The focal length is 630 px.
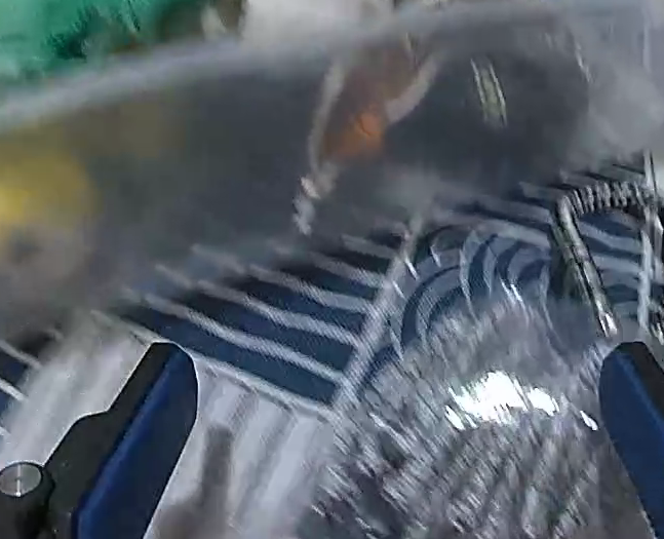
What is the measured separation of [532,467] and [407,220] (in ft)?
0.28

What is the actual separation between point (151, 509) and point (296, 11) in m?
0.10

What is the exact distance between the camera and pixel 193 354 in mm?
157

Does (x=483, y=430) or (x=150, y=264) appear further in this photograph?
(x=150, y=264)

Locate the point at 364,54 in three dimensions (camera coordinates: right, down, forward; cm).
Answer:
(0.6, -4.5, 12.6)

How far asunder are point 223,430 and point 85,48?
9.1cm

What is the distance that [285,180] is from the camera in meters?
0.15

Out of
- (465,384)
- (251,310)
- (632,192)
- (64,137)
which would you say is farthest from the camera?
(632,192)

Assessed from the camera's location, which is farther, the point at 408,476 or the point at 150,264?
the point at 150,264

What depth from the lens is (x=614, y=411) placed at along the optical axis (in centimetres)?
10.2

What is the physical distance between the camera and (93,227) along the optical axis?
0.448 ft

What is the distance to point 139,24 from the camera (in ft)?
0.41

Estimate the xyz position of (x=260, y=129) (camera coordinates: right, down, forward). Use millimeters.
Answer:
(-16, -30, 133)

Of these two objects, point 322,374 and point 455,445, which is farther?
point 322,374

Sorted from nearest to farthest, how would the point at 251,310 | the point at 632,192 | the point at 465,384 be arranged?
the point at 465,384
the point at 251,310
the point at 632,192

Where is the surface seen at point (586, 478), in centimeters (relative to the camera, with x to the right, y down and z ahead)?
(5.0, 4.3, 11.5)

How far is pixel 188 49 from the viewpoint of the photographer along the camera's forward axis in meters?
0.11

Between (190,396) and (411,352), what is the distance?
62mm

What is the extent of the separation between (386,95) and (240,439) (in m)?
0.09

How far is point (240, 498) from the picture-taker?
0.14 metres

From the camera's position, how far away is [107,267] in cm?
14.9

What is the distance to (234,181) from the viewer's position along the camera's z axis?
14.3 centimetres

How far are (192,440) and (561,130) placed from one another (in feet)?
0.45
